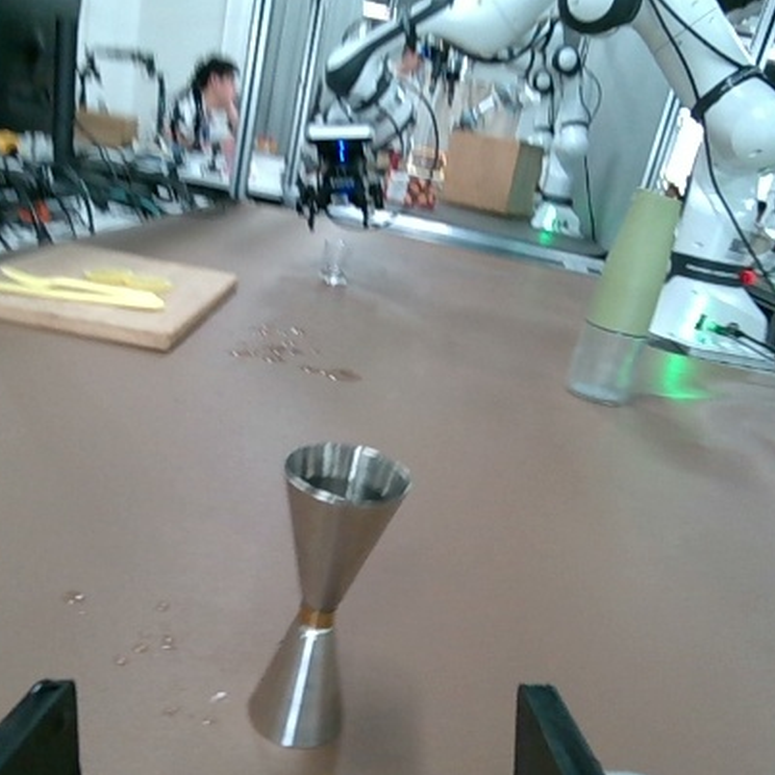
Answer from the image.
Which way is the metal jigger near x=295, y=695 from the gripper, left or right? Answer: For the metal jigger near x=295, y=695, it's left.
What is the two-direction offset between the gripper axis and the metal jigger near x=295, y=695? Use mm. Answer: Move 11 mm to the left and 62 mm down.
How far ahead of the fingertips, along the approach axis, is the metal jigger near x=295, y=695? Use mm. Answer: Approx. 131 mm.
